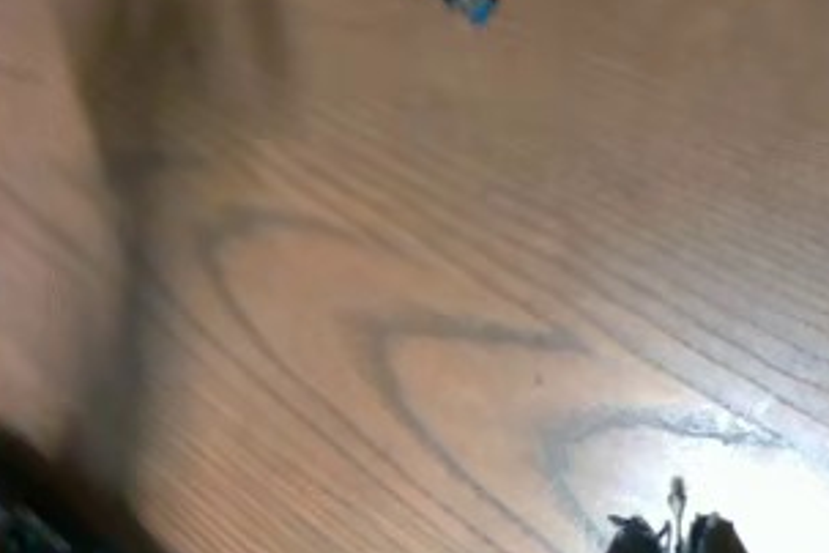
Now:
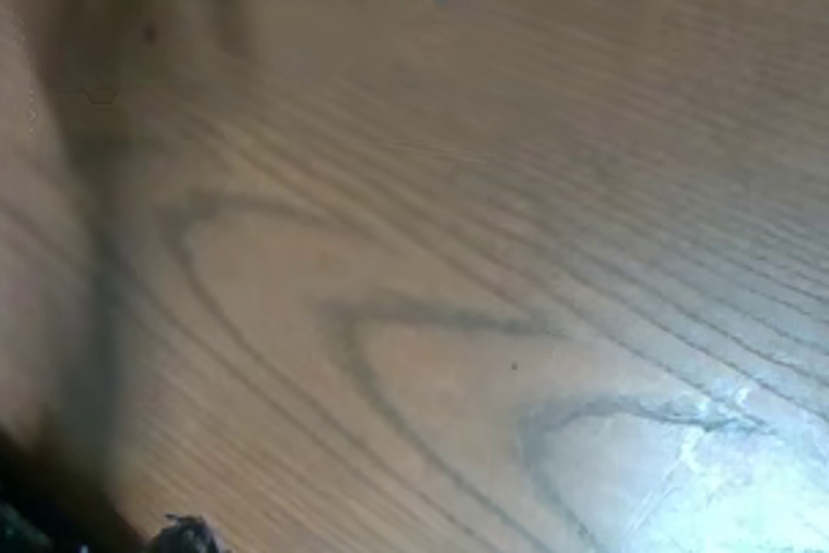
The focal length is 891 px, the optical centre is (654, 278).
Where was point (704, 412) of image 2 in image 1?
[723, 425]
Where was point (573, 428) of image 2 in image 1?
[594, 440]
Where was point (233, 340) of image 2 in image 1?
[261, 352]
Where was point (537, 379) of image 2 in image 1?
[560, 392]
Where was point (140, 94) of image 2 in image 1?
[179, 112]
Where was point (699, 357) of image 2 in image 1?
[719, 372]
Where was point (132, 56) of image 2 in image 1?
[173, 75]
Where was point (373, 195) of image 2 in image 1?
[404, 213]
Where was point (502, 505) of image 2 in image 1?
[522, 515]
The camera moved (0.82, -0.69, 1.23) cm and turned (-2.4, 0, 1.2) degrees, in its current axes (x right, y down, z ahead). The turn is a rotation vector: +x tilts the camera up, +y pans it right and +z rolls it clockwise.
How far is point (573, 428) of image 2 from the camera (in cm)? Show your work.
Same point in image 1: (594, 440)
Lens distortion: small
With the camera's turn undone = (594, 440) rotated by (2.4, 0, -1.2) degrees = (597, 403)
Disparity in y = 403 − 428 = -25 px
Pixels from centre = 403 − 278 = 125 px
Depth = (focal length × move down − pixels from centre × move ahead) ÷ disparity = (891 × (-0.69) − 125 × 1.23) ÷ (-25) = (-614.79 − 153.75) ÷ (-25) = -768.54 ÷ (-25) = 30.7 cm
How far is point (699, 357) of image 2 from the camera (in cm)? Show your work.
Same point in image 1: (719, 372)
Lens distortion: small
With the camera's turn undone = (719, 372) rotated by (2.4, 0, -1.2) degrees = (720, 333)
Disparity in y = 333 − 357 = -24 px
Pixels from centre = 333 − 278 = 55 px
Depth = (focal length × move down − pixels from centre × move ahead) ÷ disparity = (891 × (-0.69) − 55 × 1.23) ÷ (-24) = (-614.79 − 67.65) ÷ (-24) = -682.44 ÷ (-24) = 28.4 cm
